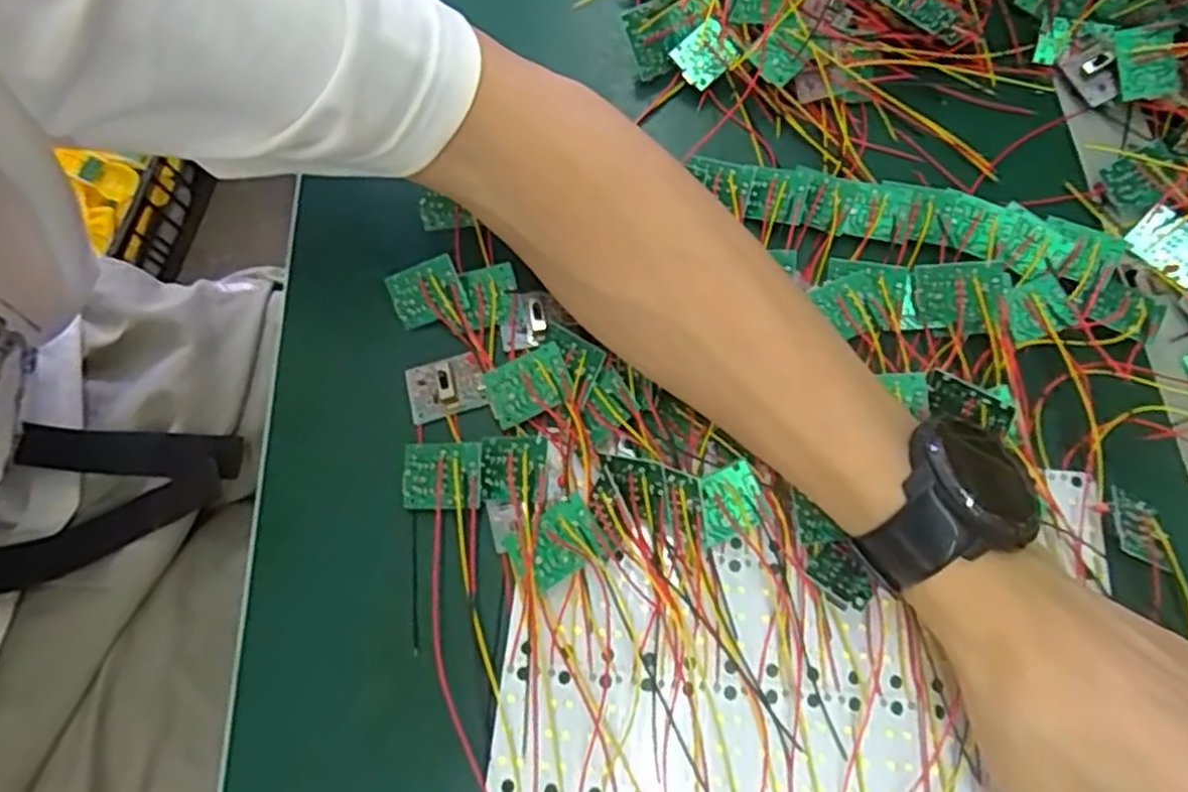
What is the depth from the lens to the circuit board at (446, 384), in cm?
33.1
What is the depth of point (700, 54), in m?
0.390
